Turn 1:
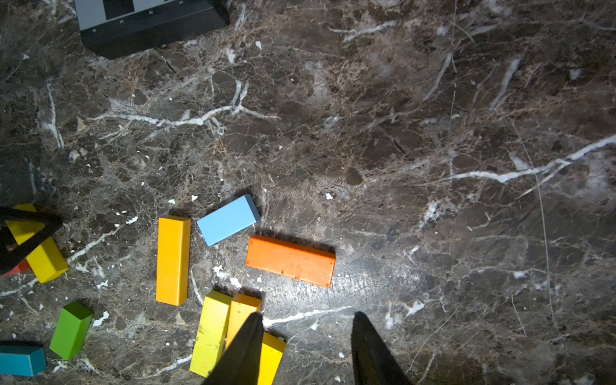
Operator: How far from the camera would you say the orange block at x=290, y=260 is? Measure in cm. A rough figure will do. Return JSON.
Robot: {"estimate_cm": 21}
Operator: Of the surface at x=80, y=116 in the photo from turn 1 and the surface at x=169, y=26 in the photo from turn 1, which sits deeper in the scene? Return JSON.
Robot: {"estimate": "surface at x=80, y=116 in the photo from turn 1"}
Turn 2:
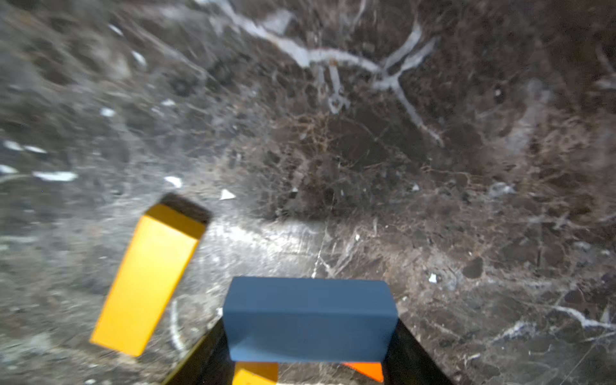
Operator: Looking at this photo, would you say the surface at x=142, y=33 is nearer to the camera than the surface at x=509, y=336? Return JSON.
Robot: {"estimate": true}
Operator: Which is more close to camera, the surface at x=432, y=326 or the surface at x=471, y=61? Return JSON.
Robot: {"estimate": "surface at x=471, y=61"}
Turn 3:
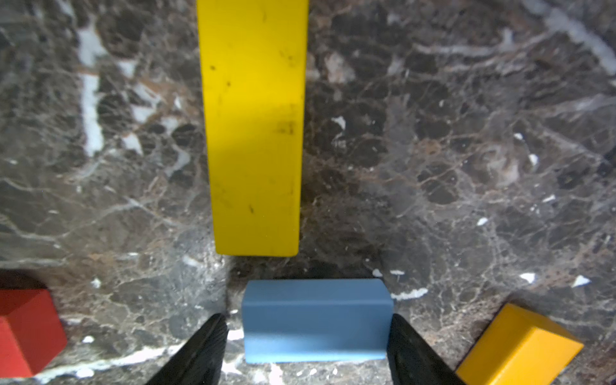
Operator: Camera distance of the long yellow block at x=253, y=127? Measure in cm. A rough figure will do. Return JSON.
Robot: {"estimate_cm": 6}
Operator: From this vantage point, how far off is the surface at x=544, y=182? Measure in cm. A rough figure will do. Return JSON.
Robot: {"estimate_cm": 9}
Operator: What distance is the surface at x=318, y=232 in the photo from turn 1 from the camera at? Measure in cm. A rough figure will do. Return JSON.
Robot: {"estimate_cm": 22}
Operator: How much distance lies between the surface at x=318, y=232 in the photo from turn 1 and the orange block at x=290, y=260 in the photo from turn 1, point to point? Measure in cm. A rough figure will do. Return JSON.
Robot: {"estimate_cm": 4}
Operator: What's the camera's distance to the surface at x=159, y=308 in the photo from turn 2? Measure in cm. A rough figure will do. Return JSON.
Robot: {"estimate_cm": 12}
